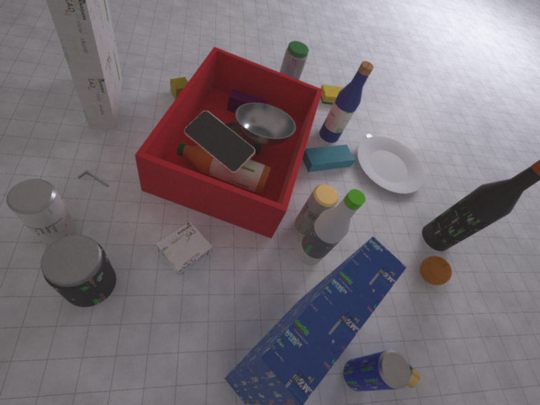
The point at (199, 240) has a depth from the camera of 62.3 cm.
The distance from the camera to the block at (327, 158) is 82.3 cm.
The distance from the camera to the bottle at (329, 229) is 56.1 cm.
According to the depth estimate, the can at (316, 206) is 62.4 cm from the camera.
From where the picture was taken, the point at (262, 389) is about 36.0 cm away.
